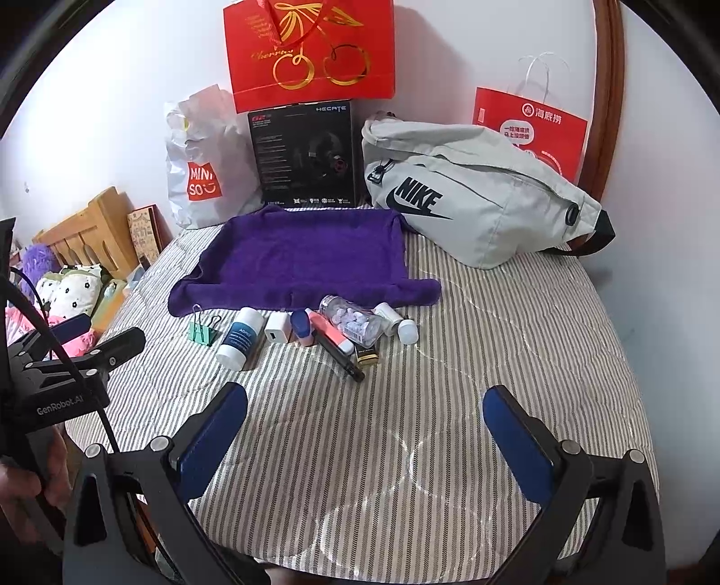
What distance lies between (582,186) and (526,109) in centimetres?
23.8

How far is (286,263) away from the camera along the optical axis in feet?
1.424

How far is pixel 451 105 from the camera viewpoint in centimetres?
44.7

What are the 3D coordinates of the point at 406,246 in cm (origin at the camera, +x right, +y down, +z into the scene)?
(6.9, -10.1, 46.1)

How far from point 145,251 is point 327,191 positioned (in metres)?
0.748

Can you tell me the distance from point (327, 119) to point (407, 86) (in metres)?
0.185

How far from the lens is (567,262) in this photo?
0.434 metres

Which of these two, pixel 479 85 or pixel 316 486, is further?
pixel 479 85

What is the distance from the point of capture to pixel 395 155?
0.451 metres

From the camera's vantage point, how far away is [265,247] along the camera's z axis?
1.530ft

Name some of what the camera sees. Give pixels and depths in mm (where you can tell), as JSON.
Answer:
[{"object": "black pen", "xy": [340, 356], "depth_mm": 297}, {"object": "purple towel", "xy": [306, 261], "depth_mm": 433}, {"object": "clear pill bottle", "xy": [351, 321]}, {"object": "teal binder clip", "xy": [204, 332], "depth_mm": 328}, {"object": "white charger", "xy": [276, 334], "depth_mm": 320}]

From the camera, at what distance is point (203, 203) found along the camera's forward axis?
0.488 meters

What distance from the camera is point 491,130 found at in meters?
0.333

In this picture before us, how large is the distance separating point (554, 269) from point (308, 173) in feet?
1.682

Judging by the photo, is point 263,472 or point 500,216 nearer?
point 263,472

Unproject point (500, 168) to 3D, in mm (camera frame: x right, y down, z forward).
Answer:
(182, -187, 311)

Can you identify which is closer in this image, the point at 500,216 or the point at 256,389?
the point at 256,389

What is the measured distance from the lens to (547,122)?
35.1 centimetres
